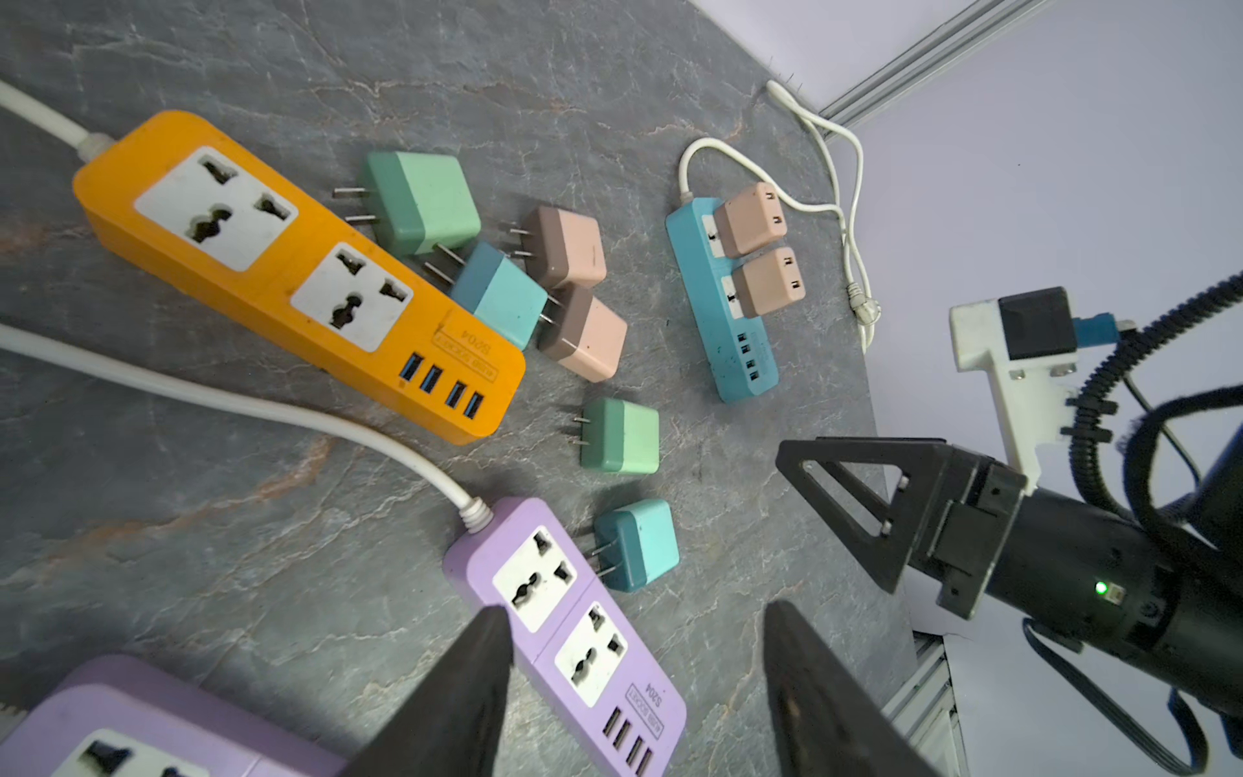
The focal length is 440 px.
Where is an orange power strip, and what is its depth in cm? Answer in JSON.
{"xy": [188, 206], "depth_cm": 15.4}
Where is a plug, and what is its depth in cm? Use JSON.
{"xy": [416, 190], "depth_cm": 21.2}
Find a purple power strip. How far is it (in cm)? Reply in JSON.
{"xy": [628, 726], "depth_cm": 22.7}
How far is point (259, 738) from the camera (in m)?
0.151
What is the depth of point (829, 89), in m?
0.653
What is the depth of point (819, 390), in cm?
48.9
